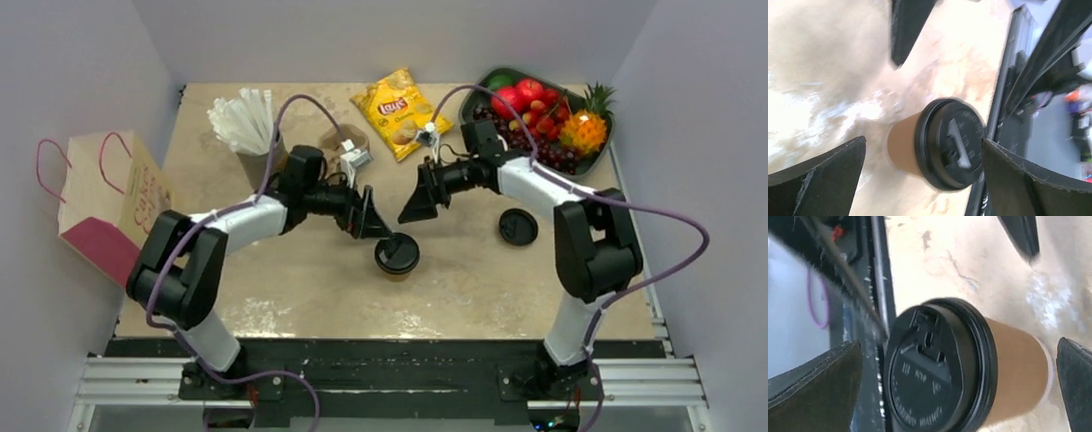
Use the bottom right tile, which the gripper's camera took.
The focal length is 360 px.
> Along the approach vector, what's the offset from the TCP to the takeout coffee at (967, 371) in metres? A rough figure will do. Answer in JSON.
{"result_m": 0.01}
